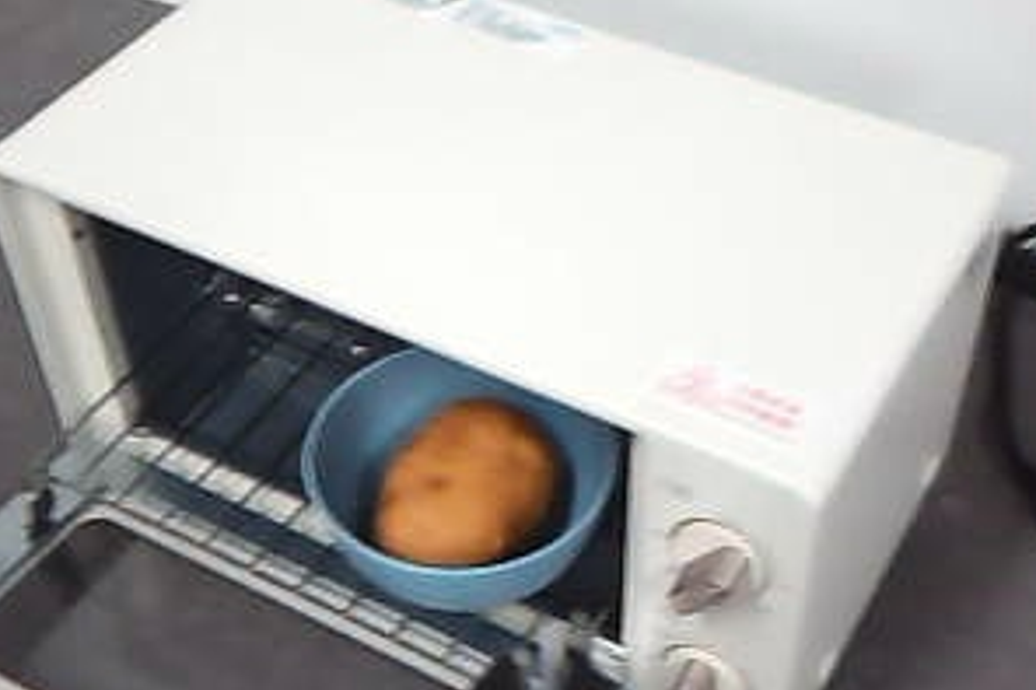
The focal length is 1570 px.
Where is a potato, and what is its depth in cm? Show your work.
Location: (467, 495)
Edge pixels: (386, 469), (555, 497)
Apparent size = sqrt((555 - 386)^2 + (497 - 469)^2) = 171 px
Real size ≈ 6.6 cm
Depth = focal length * real size / apparent size = 1570 * 6.6 / 171 = 60.6 cm
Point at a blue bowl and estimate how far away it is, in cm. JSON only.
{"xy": [390, 397], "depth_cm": 62.7}
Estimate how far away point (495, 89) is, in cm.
66.7
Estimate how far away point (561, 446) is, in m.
0.616
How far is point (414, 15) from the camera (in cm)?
70.5
